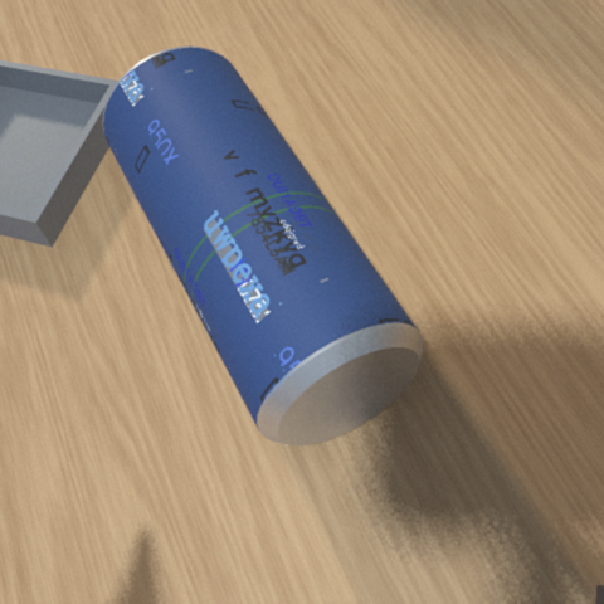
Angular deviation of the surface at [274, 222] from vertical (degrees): 81°
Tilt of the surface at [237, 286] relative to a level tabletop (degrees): 32°
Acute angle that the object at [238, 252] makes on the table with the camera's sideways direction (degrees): 63°
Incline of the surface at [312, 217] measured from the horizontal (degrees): 34°
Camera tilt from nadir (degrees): 31°
